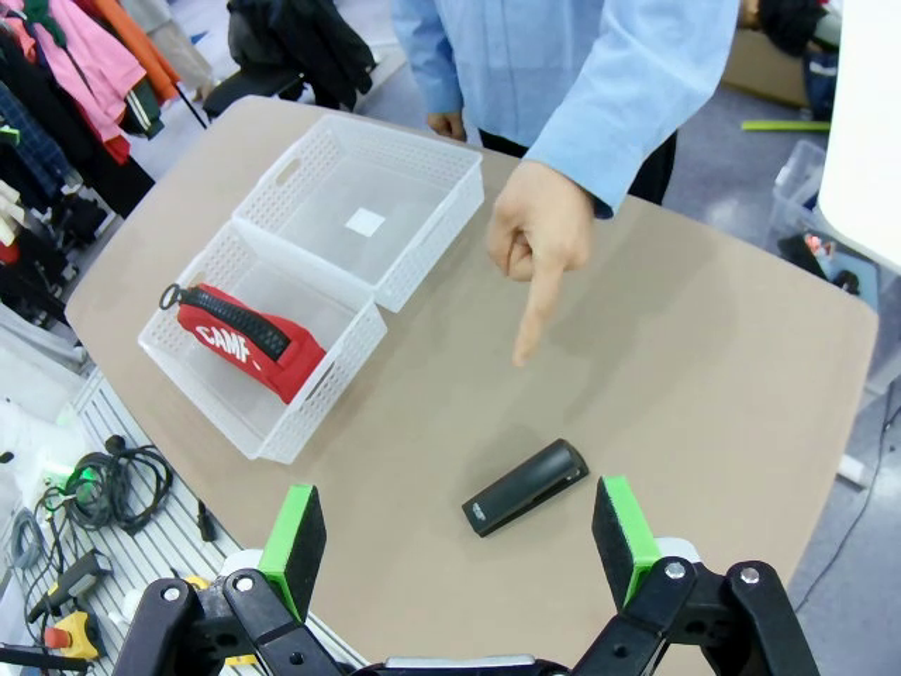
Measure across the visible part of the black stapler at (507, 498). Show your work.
Actual span ≈ 11.6 cm
Opposite edges: (469, 523), (579, 453)
Apparent span = √((579 − 469)² + (523 − 453)²) = 130 px
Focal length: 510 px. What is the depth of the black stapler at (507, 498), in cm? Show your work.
Depth = focal length × actual span ÷ apparent span = 510 × 11.6 ÷ 130 = 45.5 cm
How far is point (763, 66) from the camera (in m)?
1.60
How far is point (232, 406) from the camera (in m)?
0.60
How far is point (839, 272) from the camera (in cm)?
92.1
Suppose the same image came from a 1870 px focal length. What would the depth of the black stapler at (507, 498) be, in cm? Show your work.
Depth = focal length × actual span ÷ apparent span = 1870 × 11.6 ÷ 130 = 166.9 cm
